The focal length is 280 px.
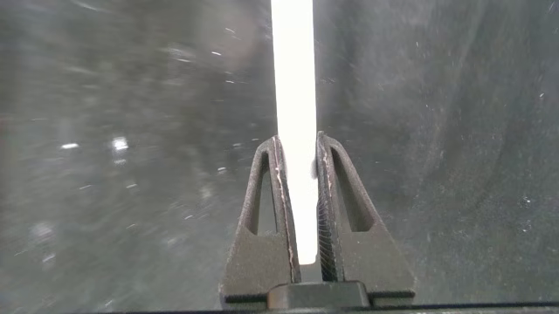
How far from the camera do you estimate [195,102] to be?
18.6cm

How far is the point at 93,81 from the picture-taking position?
18.8cm

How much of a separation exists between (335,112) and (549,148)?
0.14m

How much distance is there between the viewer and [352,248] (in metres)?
0.08

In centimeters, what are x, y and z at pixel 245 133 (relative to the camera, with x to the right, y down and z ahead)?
(-1.8, -1.4, 18.5)

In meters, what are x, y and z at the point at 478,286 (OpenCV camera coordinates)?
(0.133, 0.085, 0.182)

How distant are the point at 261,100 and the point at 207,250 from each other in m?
0.11

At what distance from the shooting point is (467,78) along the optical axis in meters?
0.18

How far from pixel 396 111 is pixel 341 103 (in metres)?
0.04

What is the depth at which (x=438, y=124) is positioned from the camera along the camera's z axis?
0.18 m

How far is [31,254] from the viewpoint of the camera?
197 mm

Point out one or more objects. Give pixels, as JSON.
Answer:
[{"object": "thin pale yellow-white stick", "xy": [293, 78]}]

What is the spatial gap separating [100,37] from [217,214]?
0.465ft

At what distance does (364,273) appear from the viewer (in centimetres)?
7.6

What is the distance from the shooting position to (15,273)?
198 millimetres
